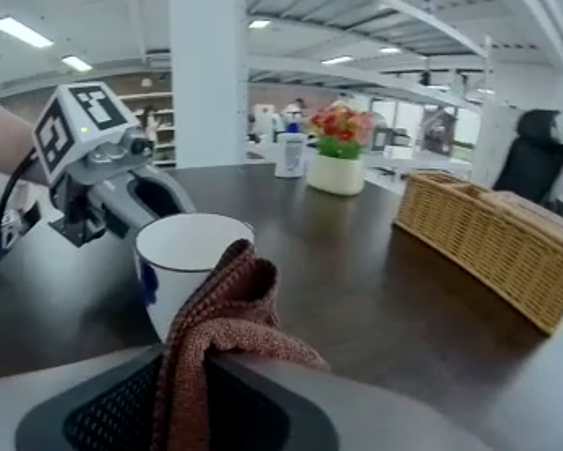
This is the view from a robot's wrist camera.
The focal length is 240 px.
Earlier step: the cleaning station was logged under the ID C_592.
Q: Pixel (109,98) closer than the reddish-brown cloth near (189,373)? (yes/no)
A: no
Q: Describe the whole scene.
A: Two grippers are at work over a dark tabletop, one holding a brownish cloth and the other beside a white mug. Further back on the table are a white bottle, a pot of red and yellow flowers, and a wicker basket. Behind the table is a bright indoor space with ceiling lights, a pale pillar, shelves and a black chair.
Q: How far back is pixel (240,57) relative to pixel (128,364), as seen by the camera?
A: roughly 73.8cm
Q: Say the depth of pixel (354,307).
A: roughly 24.8cm
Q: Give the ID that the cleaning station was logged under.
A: The cleaning station was logged under C_592.
Q: Tell me the distance between the camera and pixel (216,33).
A: roughly 74.1cm
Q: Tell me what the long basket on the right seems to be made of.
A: It seems to be made of woven wicker.
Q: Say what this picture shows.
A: A gripper holds a reddish-brown cloth against a white mug on a dark table, while another gripper with black-and-white markers is at the mug's other side.
